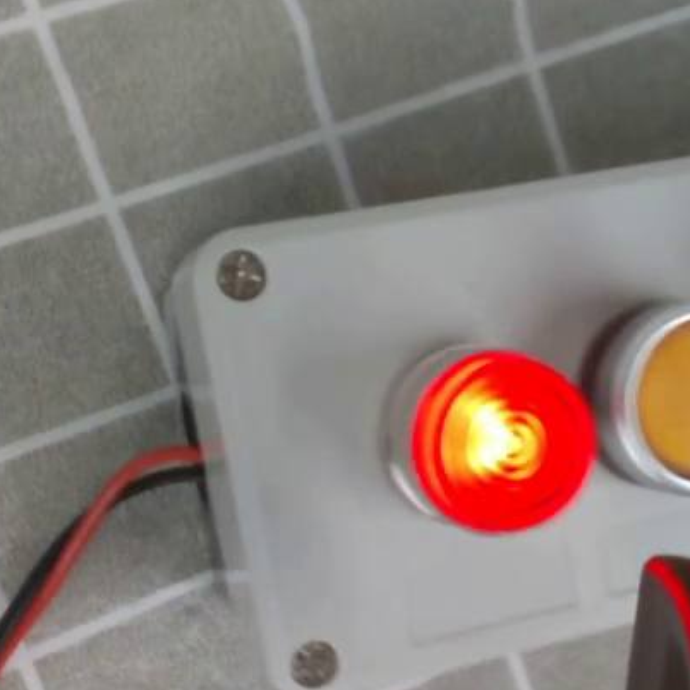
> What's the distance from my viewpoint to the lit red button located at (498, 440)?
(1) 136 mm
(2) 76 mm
1
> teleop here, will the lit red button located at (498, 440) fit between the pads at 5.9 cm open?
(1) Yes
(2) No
1
